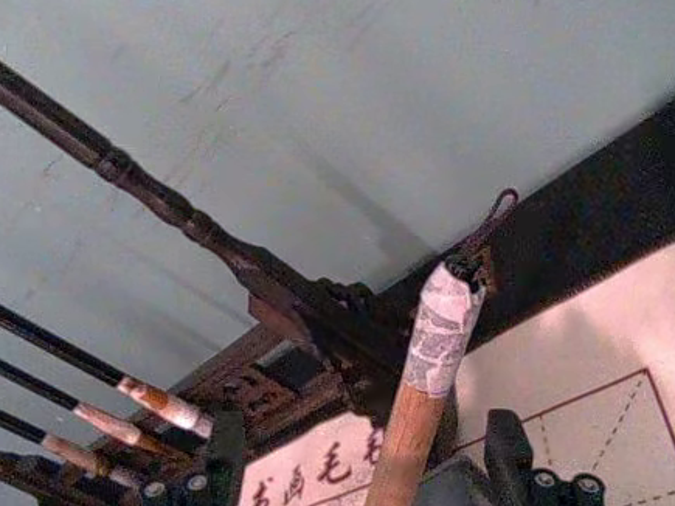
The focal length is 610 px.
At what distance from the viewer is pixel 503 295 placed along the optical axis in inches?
13.34

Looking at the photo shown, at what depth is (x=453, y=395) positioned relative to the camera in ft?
1.05

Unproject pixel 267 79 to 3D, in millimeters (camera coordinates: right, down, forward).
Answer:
(-39, -96, 337)

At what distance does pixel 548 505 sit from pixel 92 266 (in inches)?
15.28

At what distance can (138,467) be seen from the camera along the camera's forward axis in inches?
14.81

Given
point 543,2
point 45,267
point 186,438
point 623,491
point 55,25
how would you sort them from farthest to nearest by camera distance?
1. point 45,267
2. point 186,438
3. point 55,25
4. point 543,2
5. point 623,491

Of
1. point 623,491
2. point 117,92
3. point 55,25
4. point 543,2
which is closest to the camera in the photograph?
point 623,491

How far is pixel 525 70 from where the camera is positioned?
1.064 ft

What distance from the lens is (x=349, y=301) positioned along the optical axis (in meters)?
0.30

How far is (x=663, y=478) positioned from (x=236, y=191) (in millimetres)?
278

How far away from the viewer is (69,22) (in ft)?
1.05

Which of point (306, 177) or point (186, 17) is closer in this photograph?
point (186, 17)

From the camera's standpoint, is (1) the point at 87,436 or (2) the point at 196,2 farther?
(1) the point at 87,436

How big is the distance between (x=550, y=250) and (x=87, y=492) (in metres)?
0.33

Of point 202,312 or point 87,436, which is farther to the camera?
point 87,436

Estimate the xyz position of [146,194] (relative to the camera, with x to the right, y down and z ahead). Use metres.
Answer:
(-0.074, -0.023, 0.237)

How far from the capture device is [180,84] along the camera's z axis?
1.122 feet

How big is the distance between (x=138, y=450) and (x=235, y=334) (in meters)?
0.14

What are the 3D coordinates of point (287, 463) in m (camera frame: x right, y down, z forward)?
(-0.032, 0.135, 0.397)

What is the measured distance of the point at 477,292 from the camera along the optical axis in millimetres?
150

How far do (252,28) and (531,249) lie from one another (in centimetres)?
19.4

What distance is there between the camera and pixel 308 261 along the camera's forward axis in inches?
16.93

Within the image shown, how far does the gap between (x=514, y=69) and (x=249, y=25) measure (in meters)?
0.14
